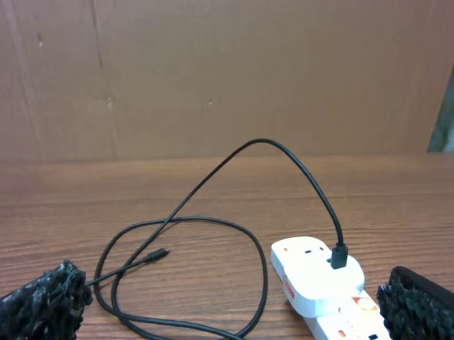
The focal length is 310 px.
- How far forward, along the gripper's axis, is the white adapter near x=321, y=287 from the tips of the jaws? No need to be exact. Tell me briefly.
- 0.12m forward.
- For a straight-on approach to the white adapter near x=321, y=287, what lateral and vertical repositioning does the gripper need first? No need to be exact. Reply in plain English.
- 0.07m to the right and 0.13m down in the gripper's own frame.
